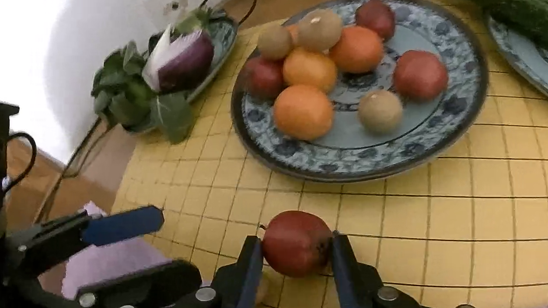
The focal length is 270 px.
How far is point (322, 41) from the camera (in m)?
0.14
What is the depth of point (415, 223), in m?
0.12
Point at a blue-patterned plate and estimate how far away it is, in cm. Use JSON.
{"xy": [350, 154], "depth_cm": 14.4}
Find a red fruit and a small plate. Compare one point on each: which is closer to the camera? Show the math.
Red fruit: pixel (296, 240), depth ≈ 10.8 cm
Small plate: pixel (510, 43), depth ≈ 13.2 cm
Compare the depths: 10.8 < 13.2
Closer to the camera: red fruit
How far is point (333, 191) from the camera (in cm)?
14.6
